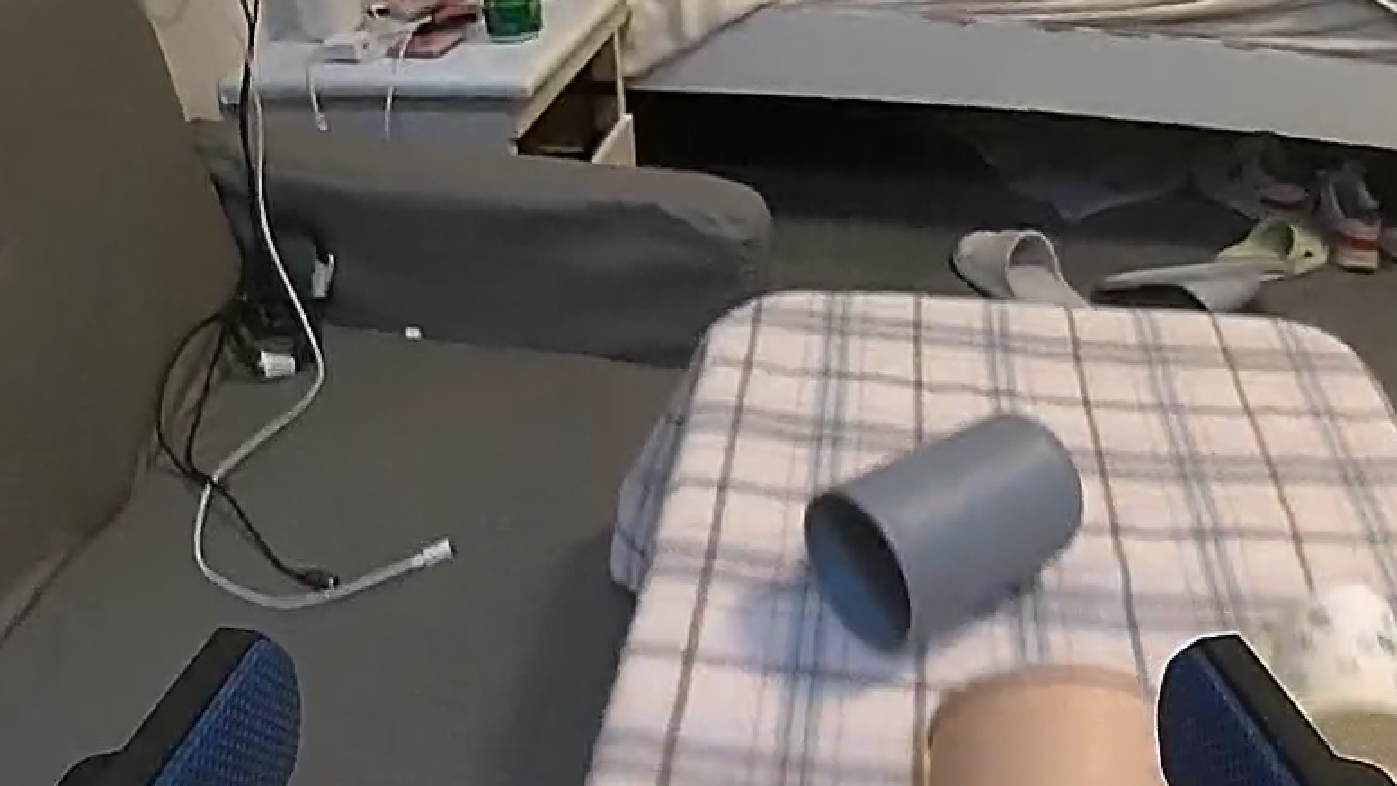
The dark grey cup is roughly 7.0 cm across.
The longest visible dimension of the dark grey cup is 11.7 cm.
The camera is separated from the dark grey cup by 41.5 cm.
